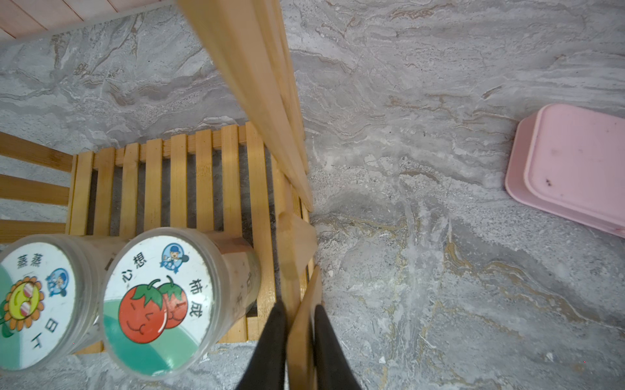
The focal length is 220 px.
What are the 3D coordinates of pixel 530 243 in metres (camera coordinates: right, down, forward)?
(0.223, 0.047, 0.211)

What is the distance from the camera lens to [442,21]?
26.8cm

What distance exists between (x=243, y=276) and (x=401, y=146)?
20.7 cm

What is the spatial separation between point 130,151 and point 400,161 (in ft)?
1.037

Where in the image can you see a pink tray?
[575,162]

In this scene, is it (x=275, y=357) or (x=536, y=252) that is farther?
(x=536, y=252)

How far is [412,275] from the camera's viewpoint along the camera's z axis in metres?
0.220

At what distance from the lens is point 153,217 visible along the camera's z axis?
9.53 inches

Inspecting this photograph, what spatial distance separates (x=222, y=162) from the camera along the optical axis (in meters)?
0.263

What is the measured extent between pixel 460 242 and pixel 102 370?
405mm

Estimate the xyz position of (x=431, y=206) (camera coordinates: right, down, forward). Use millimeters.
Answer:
(139, 14, 229)

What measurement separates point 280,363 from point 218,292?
79 millimetres

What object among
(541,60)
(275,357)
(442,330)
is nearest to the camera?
(275,357)

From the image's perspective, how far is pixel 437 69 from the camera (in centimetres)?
25.7

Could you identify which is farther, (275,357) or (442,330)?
(442,330)

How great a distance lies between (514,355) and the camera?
0.646 ft

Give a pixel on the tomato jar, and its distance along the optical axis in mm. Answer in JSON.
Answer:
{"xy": [159, 300], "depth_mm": 135}

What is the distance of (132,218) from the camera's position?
0.246 metres

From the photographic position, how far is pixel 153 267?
139 millimetres
